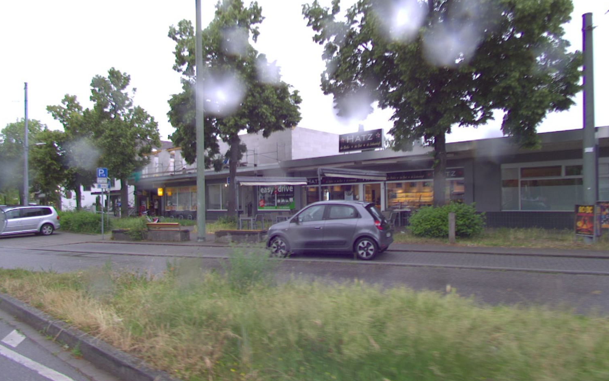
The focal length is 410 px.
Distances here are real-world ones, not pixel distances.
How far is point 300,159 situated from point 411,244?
48.9 ft

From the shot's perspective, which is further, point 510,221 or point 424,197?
point 424,197

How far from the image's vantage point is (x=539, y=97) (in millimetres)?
11944

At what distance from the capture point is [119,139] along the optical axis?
91.7ft

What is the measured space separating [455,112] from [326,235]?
6173mm

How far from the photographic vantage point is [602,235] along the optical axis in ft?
39.6

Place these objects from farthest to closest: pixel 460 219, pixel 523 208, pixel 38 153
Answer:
pixel 38 153, pixel 523 208, pixel 460 219

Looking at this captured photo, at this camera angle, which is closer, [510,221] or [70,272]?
[70,272]

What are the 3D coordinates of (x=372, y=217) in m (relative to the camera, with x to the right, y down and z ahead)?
(1.75, 0.69, 10.48)

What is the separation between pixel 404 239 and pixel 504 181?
7.61 meters

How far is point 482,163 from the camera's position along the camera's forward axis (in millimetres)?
19357

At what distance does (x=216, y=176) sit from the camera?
3052 cm

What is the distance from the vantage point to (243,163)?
29768mm

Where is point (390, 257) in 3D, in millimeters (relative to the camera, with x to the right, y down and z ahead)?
(2313, 1747, 10995)

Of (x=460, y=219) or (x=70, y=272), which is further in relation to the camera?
(x=460, y=219)

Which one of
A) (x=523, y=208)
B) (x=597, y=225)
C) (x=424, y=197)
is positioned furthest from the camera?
(x=424, y=197)

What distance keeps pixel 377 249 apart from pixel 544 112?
704cm

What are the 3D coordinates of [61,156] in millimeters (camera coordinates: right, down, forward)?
(-21351, -2875, 35061)

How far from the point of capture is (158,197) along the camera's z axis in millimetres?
37200

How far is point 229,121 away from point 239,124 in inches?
23.6

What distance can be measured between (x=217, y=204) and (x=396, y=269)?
25288 millimetres

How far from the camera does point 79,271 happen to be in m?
9.55

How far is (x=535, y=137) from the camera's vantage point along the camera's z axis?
43.1 ft
